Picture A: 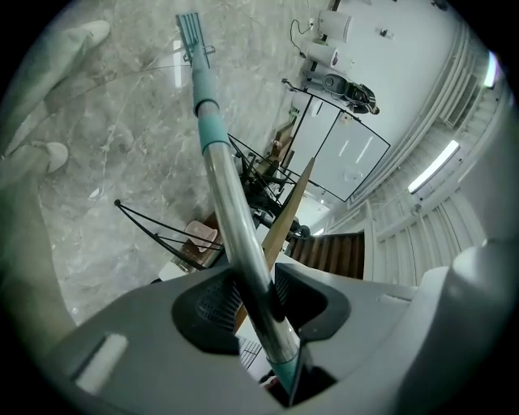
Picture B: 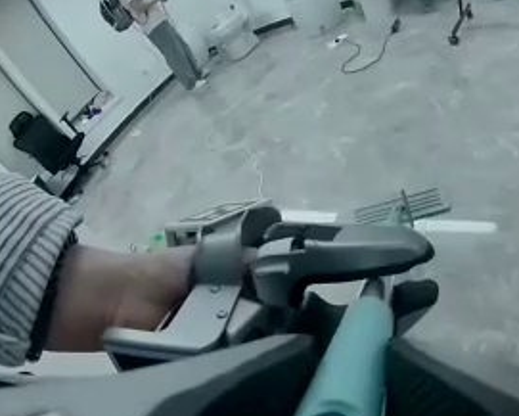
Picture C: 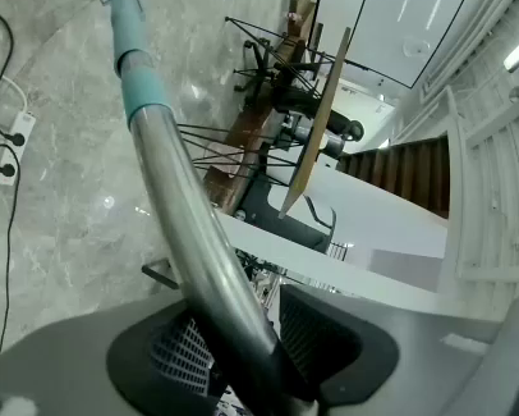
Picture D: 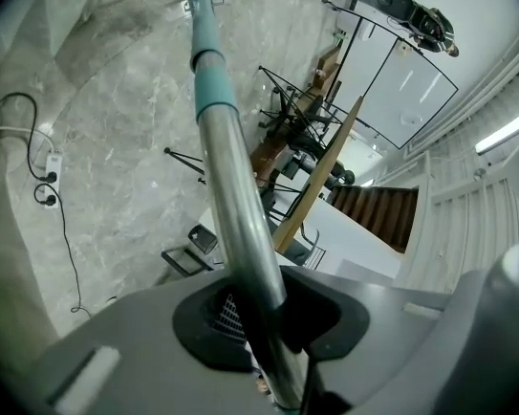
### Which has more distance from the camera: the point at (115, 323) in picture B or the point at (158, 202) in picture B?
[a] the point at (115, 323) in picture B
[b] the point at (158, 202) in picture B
b

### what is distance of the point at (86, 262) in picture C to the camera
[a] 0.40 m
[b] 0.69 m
b

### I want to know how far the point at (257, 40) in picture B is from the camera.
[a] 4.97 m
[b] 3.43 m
b

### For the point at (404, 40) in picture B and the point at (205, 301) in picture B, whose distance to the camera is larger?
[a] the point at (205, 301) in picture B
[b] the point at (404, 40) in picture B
b

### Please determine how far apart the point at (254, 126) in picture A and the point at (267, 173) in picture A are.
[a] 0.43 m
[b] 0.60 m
b

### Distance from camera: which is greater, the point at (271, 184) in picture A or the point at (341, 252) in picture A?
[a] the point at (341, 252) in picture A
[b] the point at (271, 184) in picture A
a

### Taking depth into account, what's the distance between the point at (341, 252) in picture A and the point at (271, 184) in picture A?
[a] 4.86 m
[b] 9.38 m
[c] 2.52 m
c

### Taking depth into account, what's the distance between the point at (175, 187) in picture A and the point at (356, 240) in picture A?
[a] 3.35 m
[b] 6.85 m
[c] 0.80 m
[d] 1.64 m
a

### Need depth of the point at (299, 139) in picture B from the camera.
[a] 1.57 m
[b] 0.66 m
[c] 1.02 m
a

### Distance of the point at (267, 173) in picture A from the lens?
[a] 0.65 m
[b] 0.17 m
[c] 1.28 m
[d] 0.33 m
c

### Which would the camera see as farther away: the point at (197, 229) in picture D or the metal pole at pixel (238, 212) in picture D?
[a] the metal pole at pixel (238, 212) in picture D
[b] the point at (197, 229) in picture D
b

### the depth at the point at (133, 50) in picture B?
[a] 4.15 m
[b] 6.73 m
a

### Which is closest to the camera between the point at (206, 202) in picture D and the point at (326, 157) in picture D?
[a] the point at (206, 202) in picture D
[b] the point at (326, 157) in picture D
b

